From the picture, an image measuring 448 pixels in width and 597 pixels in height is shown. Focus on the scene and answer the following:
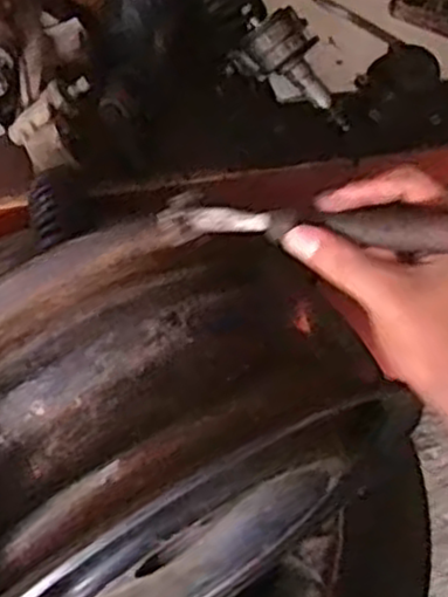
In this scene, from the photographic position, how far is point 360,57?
3.393 feet

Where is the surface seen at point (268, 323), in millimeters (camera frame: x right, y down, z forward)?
(26, 14, 528)

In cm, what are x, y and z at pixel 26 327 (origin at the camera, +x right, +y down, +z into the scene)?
(-11.0, 1.5, 46.7)

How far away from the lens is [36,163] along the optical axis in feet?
2.86

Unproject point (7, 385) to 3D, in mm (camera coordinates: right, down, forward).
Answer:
(-119, 47, 465)

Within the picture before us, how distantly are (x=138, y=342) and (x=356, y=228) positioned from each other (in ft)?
0.46

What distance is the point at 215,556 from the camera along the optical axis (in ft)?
2.17

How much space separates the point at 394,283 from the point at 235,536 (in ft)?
1.04

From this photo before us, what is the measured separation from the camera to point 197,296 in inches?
19.67

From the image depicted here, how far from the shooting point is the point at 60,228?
32.31 inches

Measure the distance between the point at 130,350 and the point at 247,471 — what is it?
0.309 ft

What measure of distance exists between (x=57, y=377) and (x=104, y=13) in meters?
0.63

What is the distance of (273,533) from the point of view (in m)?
0.67

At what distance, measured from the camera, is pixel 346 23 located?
41.68 inches

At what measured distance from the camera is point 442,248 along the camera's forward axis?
1.310ft

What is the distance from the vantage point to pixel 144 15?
0.95 meters

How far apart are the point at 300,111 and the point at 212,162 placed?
0.12 meters

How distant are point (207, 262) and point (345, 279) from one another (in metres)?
0.12
